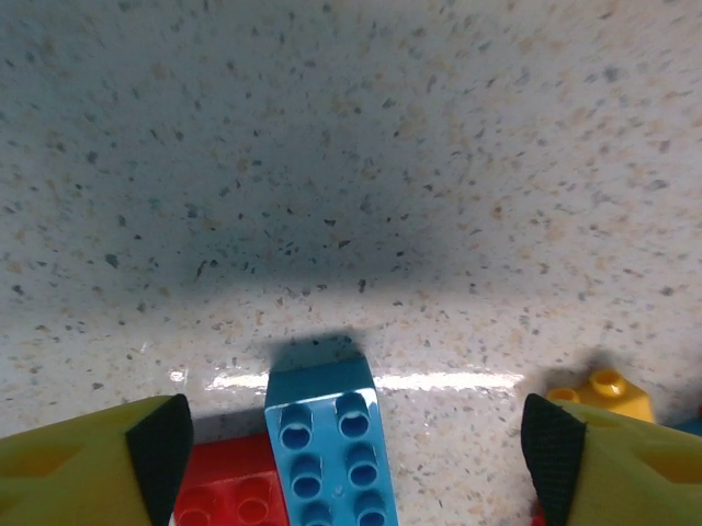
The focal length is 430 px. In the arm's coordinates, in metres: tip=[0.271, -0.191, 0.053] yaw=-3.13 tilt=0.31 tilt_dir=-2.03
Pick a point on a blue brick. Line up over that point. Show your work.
Blue brick: pixel (323, 415)
Spot straight below the gripper: (338, 344)
Error right in the image ≈ -0.006 m
Error up in the image ≈ -0.013 m
Image right, in the arm's axes = (cos(yaw), sin(yaw)) = (cos(-3.13), sin(-3.13)) = (-1.000, -0.012)
Image up, in the arm's axes = (-sin(yaw), cos(yaw)) = (0.012, -1.000)
Move = error right * image right + error up * image up = -0.006 * (-1.000, -0.012) + (-0.013) * (0.012, -1.000) = (0.006, 0.013) m
Goal = tip + move = (0.271, -0.191) + (0.006, 0.013) = (0.277, -0.178) m
Length of the move = sqrt(0.006^2 + 0.013^2) = 0.014 m
Lined up to begin with (within 0.02 m)? 0.014 < 0.02, so yes
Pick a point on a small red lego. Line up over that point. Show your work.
Small red lego: pixel (230, 488)
Spot straight below the gripper: (338, 344)
Error right in the image ≈ -0.032 m
Error up in the image ≈ -0.035 m
Image right, in the arm's axes = (cos(yaw), sin(yaw)) = (cos(-3.13), sin(-3.13)) = (-1.000, -0.012)
Image up, in the arm's axes = (-sin(yaw), cos(yaw)) = (0.012, -1.000)
Move = error right * image right + error up * image up = -0.032 * (-1.000, -0.012) + (-0.035) * (0.012, -1.000) = (0.032, 0.035) m
Goal = tip + move = (0.271, -0.191) + (0.032, 0.035) = (0.303, -0.156) m
Length of the move = sqrt(0.032^2 + 0.035^2) = 0.047 m
Lined up to begin with (within 0.02 m)? 0.047 >= 0.02, so no
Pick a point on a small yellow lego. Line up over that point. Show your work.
Small yellow lego: pixel (608, 391)
Spot straight below the gripper: (338, 344)
Error right in the image ≈ 0.087 m
Error up in the image ≈ -0.016 m
Image right, in the arm's axes = (cos(yaw), sin(yaw)) = (cos(-3.13), sin(-3.13)) = (-1.000, -0.012)
Image up, in the arm's axes = (-sin(yaw), cos(yaw)) = (0.012, -1.000)
Move = error right * image right + error up * image up = 0.087 * (-1.000, -0.012) + (-0.016) * (0.012, -1.000) = (-0.087, 0.015) m
Goal = tip + move = (0.271, -0.191) + (-0.087, 0.015) = (0.184, -0.176) m
Length of the move = sqrt((-0.087)^2 + 0.015^2) = 0.088 m
Lined up to begin with (within 0.02 m)? 0.088 >= 0.02, so no
